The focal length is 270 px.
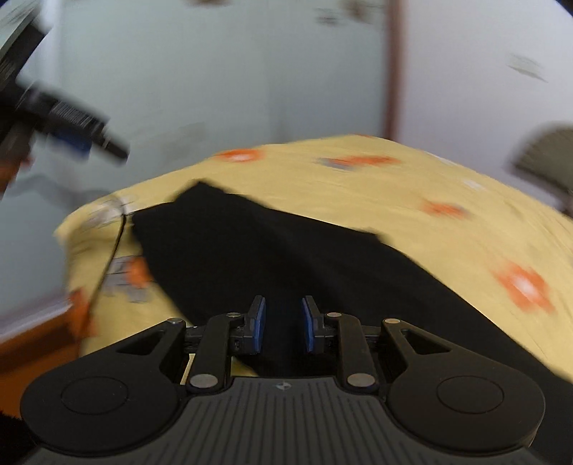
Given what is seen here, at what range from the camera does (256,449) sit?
3.6 cm

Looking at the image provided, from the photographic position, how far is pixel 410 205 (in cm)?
40.9

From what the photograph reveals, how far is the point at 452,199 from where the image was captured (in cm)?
44.1

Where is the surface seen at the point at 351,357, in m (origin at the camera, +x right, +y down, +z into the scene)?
(0.018, 0.032, 0.067)

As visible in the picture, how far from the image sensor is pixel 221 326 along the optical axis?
87 mm

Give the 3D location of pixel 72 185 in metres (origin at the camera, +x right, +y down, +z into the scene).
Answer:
(-0.644, -0.167, 0.600)

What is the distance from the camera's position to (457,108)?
3.530 feet

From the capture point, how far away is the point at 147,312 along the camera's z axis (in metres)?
0.219

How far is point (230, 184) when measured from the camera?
0.456m

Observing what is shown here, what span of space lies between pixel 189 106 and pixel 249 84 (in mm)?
232

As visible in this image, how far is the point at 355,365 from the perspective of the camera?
0.206 ft

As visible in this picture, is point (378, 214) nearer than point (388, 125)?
Yes

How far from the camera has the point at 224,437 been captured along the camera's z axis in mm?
38

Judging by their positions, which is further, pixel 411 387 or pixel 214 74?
pixel 214 74

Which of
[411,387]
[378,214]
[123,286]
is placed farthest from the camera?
[378,214]

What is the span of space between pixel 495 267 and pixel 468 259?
4.4 cm

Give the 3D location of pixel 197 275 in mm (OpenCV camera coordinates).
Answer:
(-88, 35, 253)

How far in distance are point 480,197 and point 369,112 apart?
1.059 meters

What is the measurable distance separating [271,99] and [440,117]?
3.155 feet

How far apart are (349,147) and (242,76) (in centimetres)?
45.8

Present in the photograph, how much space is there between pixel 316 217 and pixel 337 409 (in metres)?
0.329

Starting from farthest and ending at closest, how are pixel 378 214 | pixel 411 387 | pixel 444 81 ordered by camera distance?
pixel 444 81 > pixel 378 214 > pixel 411 387

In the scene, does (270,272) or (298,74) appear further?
(298,74)
